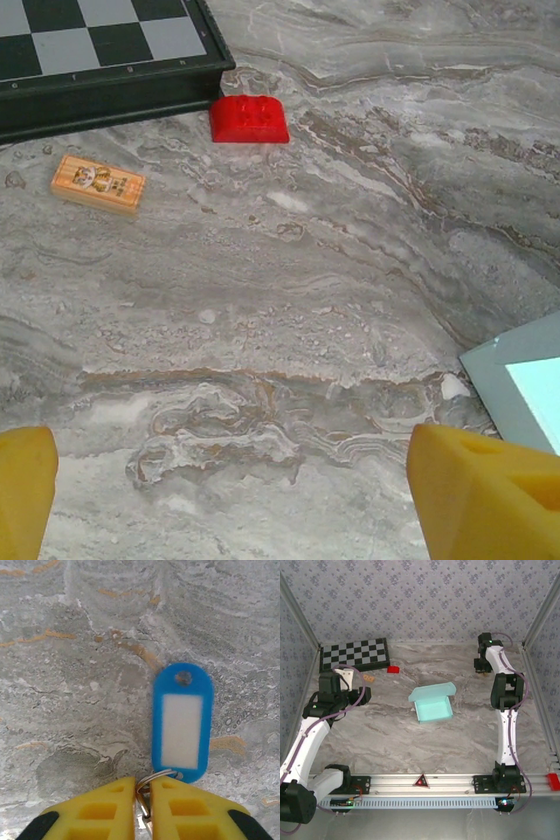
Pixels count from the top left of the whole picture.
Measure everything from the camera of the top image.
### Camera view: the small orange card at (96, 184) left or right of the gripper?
left

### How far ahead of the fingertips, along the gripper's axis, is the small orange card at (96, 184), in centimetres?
24.7 cm

